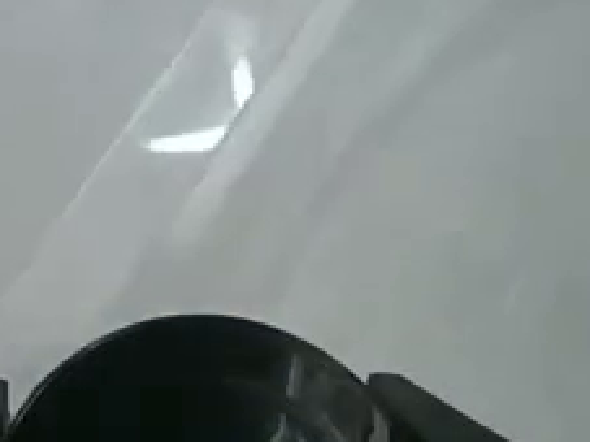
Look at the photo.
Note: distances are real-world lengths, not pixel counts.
<question>Determine the distance from the point at <201, 430> to the point at <248, 435>.</question>
<answer>5 millimetres.</answer>
<question>Determine the distance from the point at <191, 409> to the point at <432, 331>.</question>
<answer>247 millimetres.</answer>
<question>Determine the distance from the point at <479, 321> to the point at <284, 11>.</question>
<answer>135 millimetres.</answer>
